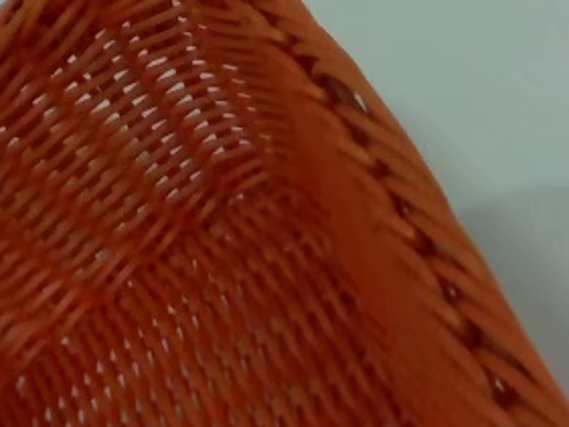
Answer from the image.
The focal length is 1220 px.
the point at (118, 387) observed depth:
0.45 m
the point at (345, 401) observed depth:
0.41 m
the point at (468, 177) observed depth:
0.47 m
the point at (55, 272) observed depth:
0.48 m
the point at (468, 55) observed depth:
0.52 m
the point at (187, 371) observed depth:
0.45 m
